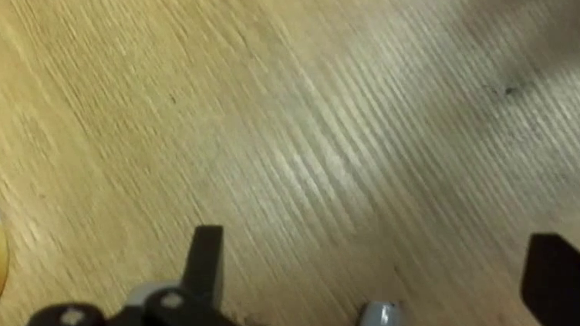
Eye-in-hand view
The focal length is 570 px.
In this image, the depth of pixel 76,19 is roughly 27.4 cm.
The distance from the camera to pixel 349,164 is 27.0 cm.
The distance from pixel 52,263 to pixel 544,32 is 26.2 cm.
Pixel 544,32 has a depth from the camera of 29.4 cm.
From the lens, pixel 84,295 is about 24.5 cm away.
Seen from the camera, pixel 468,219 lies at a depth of 26.9 cm.
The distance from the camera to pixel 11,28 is 27.1 cm.
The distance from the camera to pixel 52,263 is 24.7 cm.
